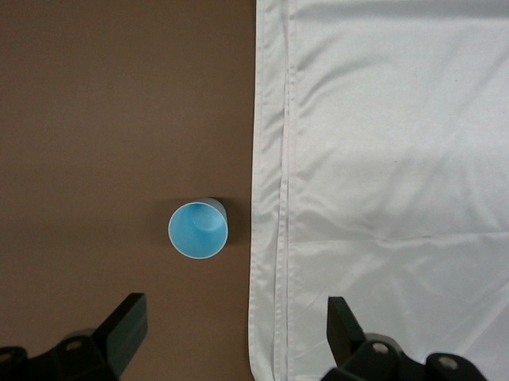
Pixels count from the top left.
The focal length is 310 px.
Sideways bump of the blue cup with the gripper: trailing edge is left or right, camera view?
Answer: right
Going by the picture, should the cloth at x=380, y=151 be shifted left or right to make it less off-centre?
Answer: left
